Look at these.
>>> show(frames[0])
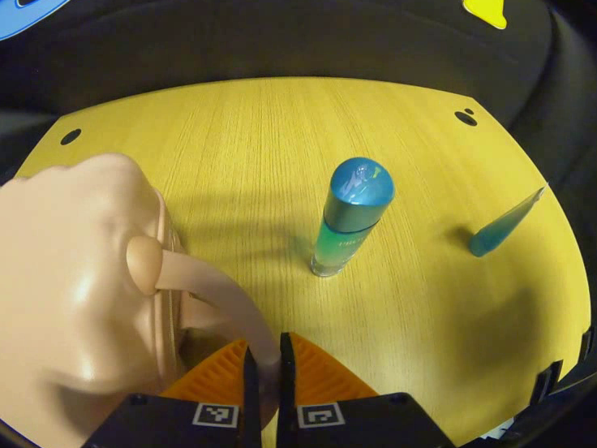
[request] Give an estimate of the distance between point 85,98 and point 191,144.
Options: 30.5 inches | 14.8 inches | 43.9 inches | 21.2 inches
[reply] 14.8 inches
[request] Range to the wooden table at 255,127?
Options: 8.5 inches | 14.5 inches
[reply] 14.5 inches
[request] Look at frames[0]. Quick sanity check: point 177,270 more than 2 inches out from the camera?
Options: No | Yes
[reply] Yes
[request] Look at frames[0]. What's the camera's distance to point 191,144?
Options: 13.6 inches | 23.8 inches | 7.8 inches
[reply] 13.6 inches
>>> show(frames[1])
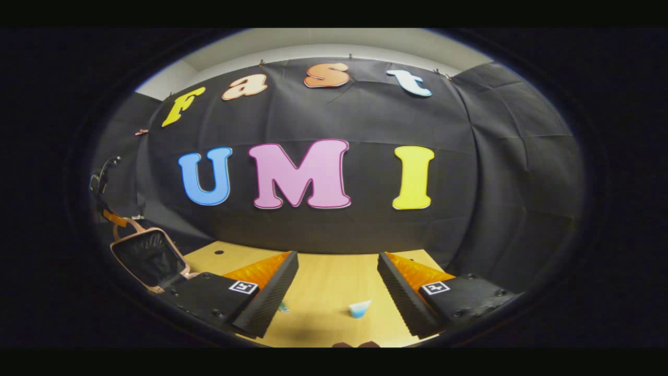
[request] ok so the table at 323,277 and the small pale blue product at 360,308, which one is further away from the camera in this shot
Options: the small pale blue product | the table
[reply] the table
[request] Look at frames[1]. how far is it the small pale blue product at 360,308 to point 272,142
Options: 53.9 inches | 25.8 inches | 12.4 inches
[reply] 25.8 inches
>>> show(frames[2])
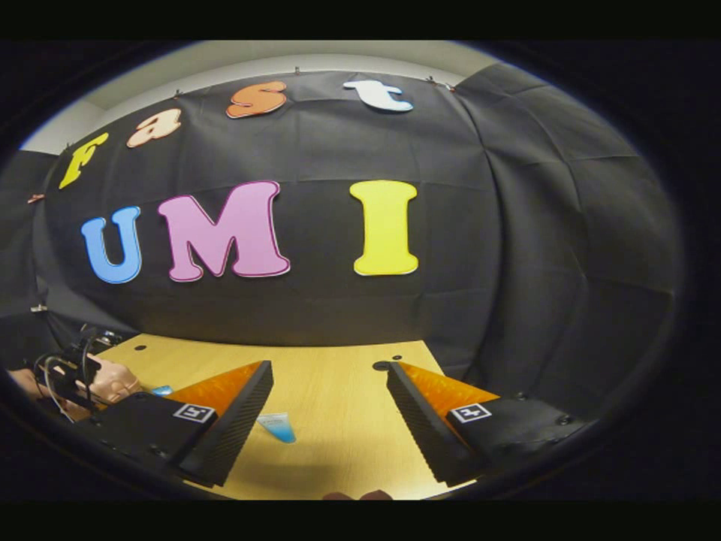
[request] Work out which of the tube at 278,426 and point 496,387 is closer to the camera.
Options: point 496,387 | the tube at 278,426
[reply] the tube at 278,426
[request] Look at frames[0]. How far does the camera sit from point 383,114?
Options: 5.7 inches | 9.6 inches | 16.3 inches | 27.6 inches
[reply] 16.3 inches
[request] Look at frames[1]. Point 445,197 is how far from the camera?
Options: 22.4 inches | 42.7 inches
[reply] 22.4 inches
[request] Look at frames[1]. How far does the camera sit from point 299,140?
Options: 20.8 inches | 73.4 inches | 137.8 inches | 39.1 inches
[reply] 20.8 inches
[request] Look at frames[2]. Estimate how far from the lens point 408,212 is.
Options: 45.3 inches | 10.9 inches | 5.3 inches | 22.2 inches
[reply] 22.2 inches
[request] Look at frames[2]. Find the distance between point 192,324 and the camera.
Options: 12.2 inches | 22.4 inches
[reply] 22.4 inches
